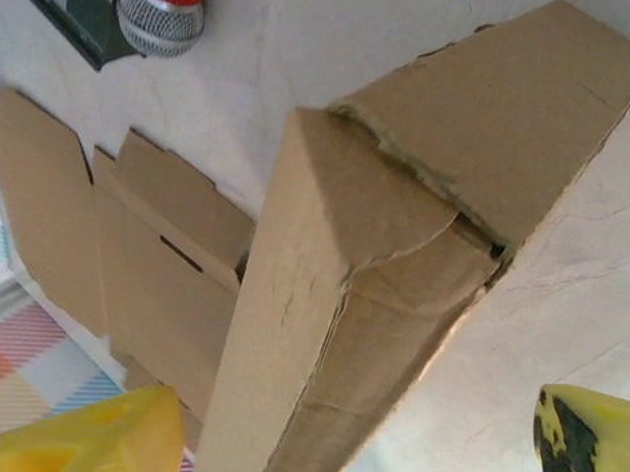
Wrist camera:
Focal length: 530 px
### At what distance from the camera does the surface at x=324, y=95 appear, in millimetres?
about 314mm

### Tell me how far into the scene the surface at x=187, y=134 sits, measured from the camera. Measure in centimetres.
about 41.4cm

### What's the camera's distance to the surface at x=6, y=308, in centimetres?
about 90.5cm

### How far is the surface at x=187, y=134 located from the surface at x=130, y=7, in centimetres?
about 12.1cm

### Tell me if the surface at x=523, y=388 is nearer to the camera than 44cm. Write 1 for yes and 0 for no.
1

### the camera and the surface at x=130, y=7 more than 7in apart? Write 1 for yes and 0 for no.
1

